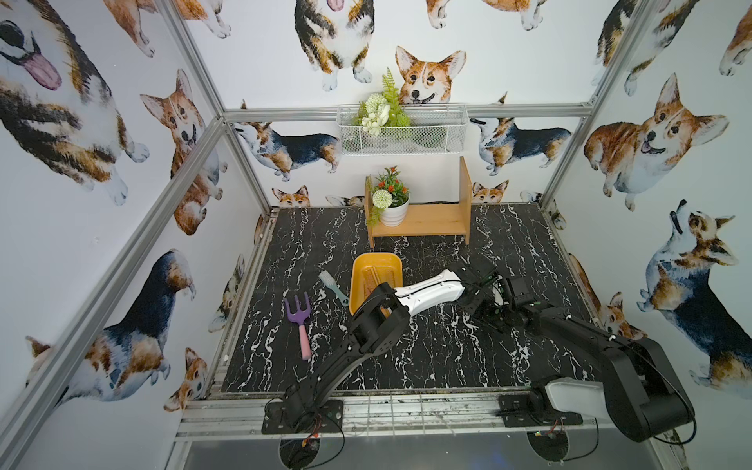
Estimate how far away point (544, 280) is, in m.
1.010
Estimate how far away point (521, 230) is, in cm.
116.0
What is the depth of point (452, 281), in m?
0.681
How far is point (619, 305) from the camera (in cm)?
88.8
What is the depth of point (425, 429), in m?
0.737
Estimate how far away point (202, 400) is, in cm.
82.3
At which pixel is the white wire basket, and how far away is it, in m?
(433, 129), 0.862 m
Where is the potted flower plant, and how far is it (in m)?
(390, 195), 0.960 m
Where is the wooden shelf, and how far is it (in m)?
(383, 219), 1.032 m
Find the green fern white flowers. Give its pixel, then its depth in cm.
(378, 111), 80.7 cm
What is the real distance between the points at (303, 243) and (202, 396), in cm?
54.8
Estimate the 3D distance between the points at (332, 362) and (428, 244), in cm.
60.1
